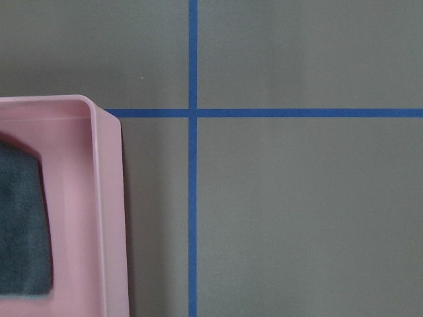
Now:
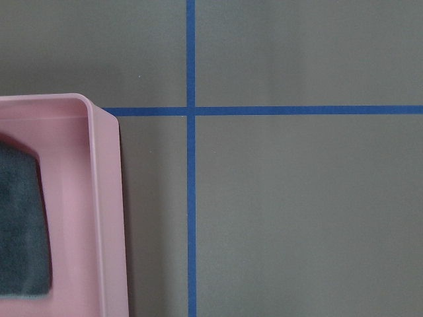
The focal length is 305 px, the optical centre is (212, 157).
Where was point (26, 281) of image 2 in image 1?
[27, 281]
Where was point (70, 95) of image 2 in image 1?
[73, 97]
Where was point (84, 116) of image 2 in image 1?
[87, 117]
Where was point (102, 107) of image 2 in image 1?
[104, 109]
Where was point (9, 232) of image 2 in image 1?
[11, 232]
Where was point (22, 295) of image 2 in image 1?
[23, 295]
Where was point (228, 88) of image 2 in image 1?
[230, 90]
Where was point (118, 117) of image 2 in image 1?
[120, 119]
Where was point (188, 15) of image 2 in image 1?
[190, 17]
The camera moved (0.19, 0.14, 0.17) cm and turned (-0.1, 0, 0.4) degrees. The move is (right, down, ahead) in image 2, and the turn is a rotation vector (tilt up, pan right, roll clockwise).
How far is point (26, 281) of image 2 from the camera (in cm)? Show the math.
Match in image 1: (27, 281)
Lens distortion: small
Without the rotation = (27, 281) rotated by (0.1, 0, -0.4) degrees = (28, 282)
Disparity in x = 28 − 26 = 2 px, too small to triangulate
Depth by eye ≈ 36.2 cm
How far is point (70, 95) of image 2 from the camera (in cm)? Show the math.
Match in image 1: (73, 97)
Lens distortion: small
Without the rotation = (73, 97) rotated by (0.1, 0, -0.4) degrees = (73, 97)
Disparity in x = 73 − 70 = 3 px, too small to triangulate
Depth by eye ≈ 26.0 cm
